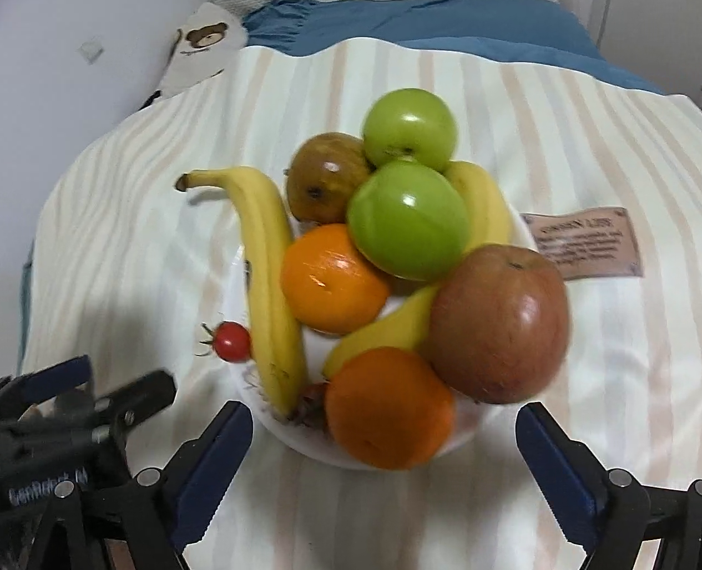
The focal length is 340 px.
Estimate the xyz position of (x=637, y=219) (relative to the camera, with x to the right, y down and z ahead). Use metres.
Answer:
(0.184, -0.047, 0.164)

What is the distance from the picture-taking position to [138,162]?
314mm

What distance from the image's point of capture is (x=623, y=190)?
7.00 inches

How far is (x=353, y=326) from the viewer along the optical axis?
186 millimetres

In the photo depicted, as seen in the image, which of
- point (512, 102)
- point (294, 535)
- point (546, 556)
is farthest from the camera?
point (512, 102)

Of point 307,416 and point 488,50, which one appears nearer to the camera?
point 307,416

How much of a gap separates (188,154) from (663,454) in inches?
17.19

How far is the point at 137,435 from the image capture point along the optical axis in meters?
0.21

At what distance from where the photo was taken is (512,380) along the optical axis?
0.12 m

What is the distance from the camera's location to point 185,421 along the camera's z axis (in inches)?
8.33

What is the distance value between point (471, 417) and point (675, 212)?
0.20 meters

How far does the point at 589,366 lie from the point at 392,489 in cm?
13.0

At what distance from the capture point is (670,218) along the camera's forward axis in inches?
6.08

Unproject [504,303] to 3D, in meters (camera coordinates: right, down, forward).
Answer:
(0.058, 0.007, 0.121)

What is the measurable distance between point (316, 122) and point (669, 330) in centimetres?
28.8

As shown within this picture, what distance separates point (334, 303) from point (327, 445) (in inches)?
3.11

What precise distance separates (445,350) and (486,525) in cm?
10.5

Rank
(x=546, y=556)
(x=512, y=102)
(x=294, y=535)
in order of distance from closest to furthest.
(x=546, y=556)
(x=294, y=535)
(x=512, y=102)

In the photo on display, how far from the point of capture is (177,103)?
34.2 cm

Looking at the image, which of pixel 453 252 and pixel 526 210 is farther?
pixel 526 210

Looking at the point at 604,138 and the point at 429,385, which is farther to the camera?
the point at 604,138

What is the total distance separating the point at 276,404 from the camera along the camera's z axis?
0.589 ft

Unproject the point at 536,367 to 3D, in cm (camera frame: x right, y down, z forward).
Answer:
(7.4, 3.2, 12.0)
